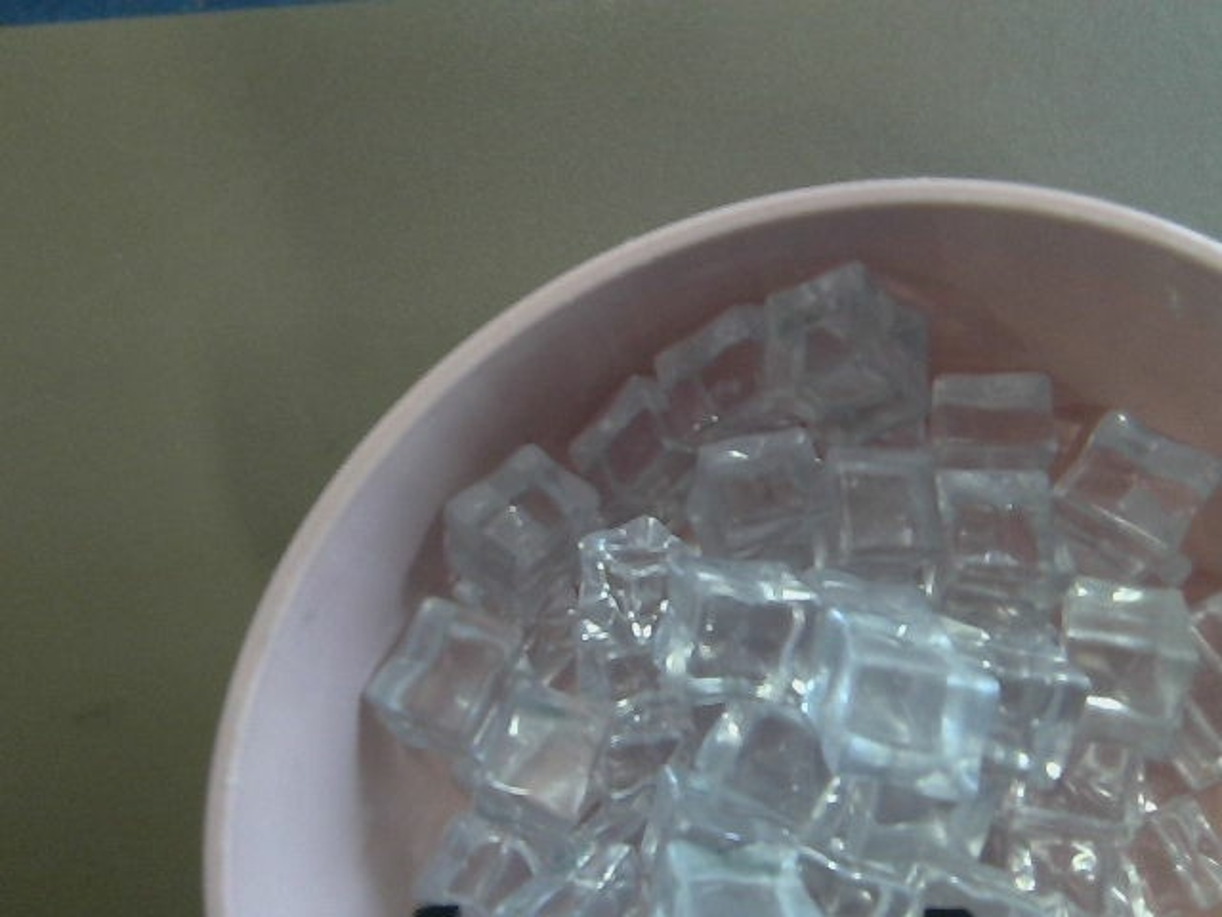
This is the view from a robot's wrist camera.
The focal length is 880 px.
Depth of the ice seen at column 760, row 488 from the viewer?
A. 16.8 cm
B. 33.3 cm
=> A. 16.8 cm
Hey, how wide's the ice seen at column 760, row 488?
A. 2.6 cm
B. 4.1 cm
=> A. 2.6 cm
